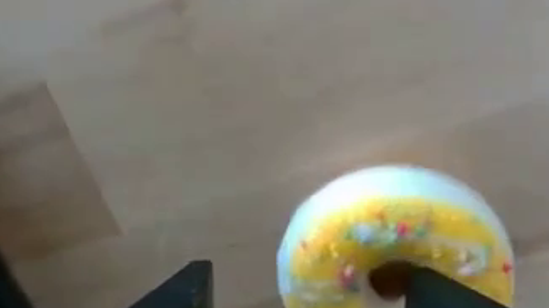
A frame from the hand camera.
the yellow donut at pixel (393, 290) depth (from camera)	11 cm
the yellow donut at pixel (393, 290) left-right relation to gripper	right
